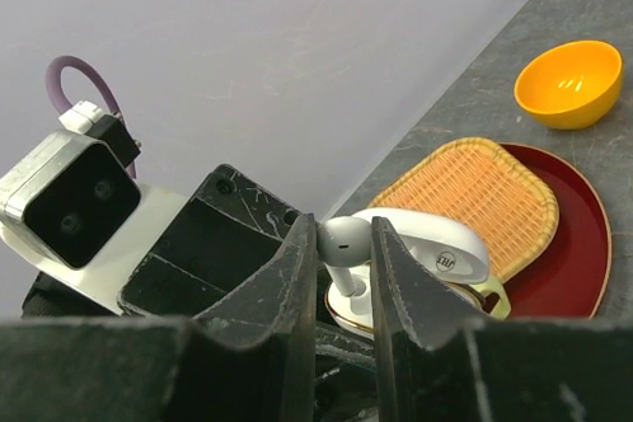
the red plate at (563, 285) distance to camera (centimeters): 43.7
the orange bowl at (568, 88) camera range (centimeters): 56.1
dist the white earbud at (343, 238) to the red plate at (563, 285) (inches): 14.1
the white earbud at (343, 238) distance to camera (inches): 5.8
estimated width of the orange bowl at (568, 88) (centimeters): 11.0
